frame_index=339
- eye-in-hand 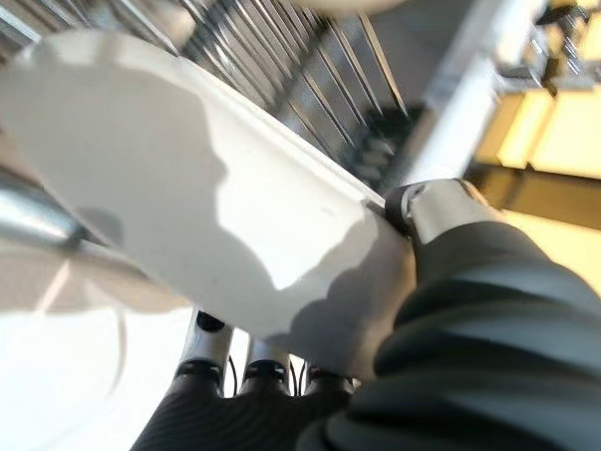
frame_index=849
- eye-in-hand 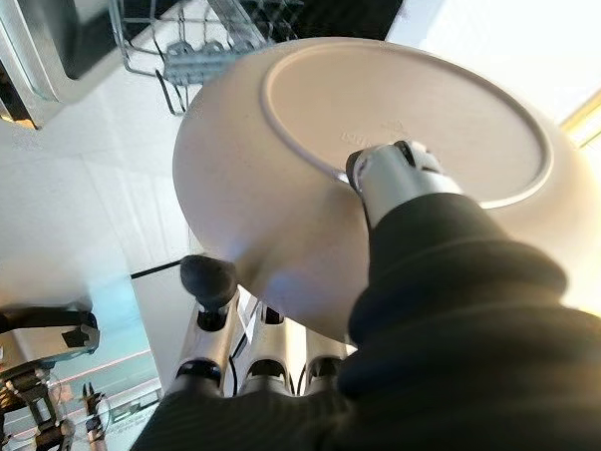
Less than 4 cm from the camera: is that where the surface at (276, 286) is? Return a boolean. false
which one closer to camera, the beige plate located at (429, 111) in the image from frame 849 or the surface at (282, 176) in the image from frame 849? That would be the surface at (282, 176) in the image from frame 849.
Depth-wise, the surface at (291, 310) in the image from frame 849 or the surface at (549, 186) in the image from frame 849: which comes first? The surface at (291, 310) in the image from frame 849 is closer to the camera.
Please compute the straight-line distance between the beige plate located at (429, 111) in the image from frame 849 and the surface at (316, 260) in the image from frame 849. Around 11.2 cm, point to point.
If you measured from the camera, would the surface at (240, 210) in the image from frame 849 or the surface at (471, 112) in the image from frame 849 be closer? I'd say the surface at (240, 210) in the image from frame 849.
